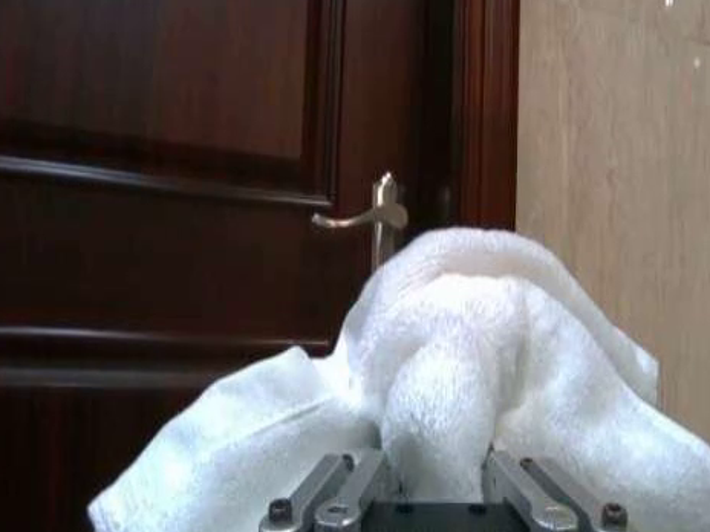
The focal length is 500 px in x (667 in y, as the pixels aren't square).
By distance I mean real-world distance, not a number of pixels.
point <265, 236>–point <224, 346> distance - 114mm
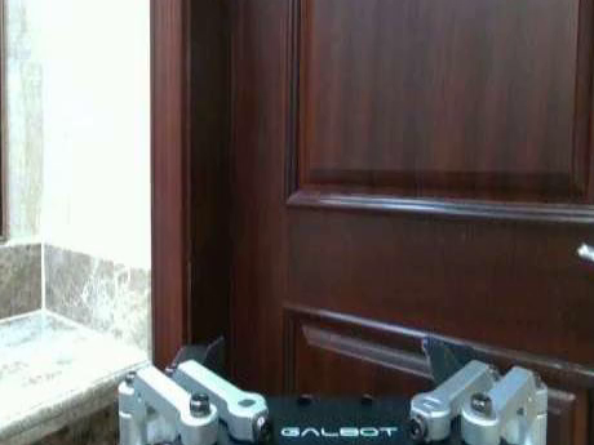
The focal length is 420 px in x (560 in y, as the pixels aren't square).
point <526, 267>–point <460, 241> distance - 83mm
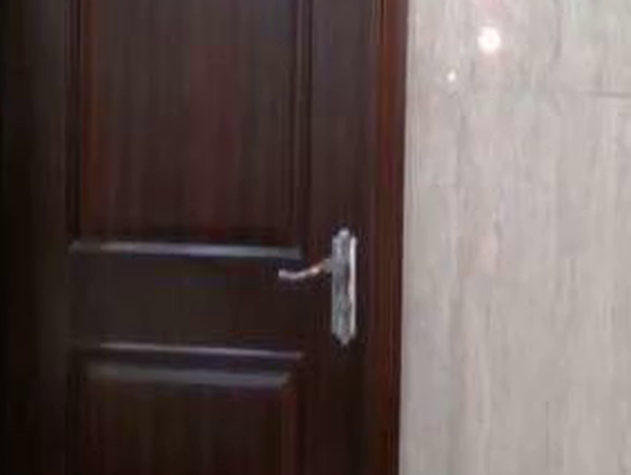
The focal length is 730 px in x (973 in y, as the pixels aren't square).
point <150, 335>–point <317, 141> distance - 412mm
